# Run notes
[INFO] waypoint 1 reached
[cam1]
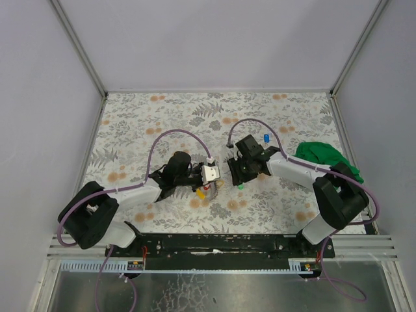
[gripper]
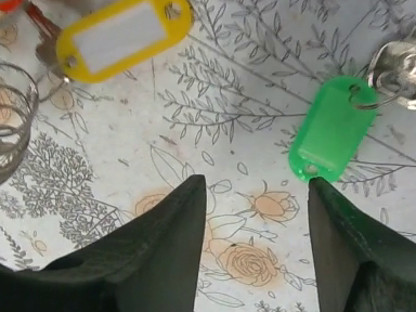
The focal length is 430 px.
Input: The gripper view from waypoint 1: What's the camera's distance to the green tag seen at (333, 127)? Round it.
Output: 15 cm
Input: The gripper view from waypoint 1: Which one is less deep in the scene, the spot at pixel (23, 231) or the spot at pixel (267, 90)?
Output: the spot at pixel (267, 90)
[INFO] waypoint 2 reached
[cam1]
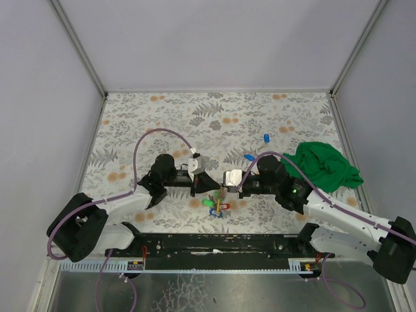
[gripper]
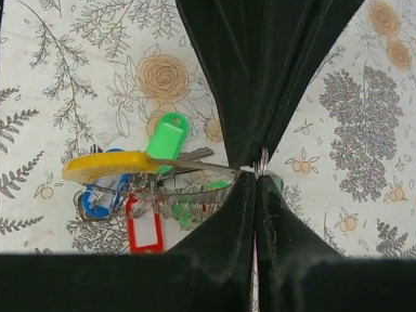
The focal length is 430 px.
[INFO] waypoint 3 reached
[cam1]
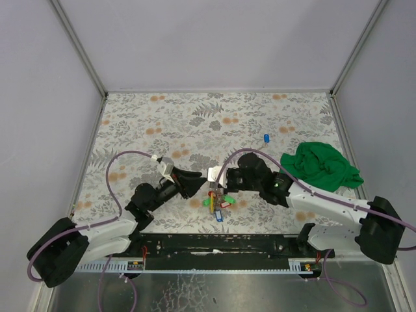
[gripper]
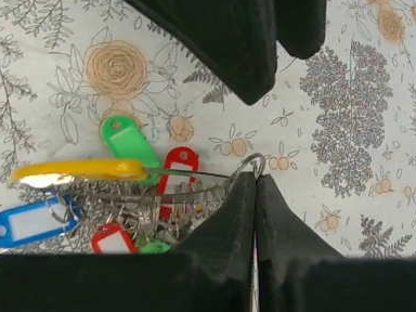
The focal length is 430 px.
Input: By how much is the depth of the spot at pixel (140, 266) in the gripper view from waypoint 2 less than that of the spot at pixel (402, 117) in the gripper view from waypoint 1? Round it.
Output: 11 cm
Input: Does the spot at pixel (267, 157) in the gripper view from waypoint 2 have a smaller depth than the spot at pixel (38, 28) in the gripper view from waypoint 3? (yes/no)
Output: yes
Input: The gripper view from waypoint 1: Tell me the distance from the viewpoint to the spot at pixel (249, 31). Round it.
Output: 15 cm
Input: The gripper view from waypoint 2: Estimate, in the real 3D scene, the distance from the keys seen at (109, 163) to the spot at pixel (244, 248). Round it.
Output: 11 cm
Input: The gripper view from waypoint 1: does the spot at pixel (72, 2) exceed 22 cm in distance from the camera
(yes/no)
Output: no
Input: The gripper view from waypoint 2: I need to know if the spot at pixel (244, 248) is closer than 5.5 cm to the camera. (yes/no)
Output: no
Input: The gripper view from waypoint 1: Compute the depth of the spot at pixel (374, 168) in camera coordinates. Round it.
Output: 16 cm
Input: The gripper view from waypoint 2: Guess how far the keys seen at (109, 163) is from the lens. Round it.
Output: 18 cm
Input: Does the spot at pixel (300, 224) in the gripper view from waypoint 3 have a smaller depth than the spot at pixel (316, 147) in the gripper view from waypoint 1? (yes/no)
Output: yes
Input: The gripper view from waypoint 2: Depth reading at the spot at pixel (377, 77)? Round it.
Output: 39 cm
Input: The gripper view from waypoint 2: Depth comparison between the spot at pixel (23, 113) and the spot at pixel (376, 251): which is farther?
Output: the spot at pixel (376, 251)
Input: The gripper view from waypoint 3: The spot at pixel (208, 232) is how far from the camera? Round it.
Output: 9 cm
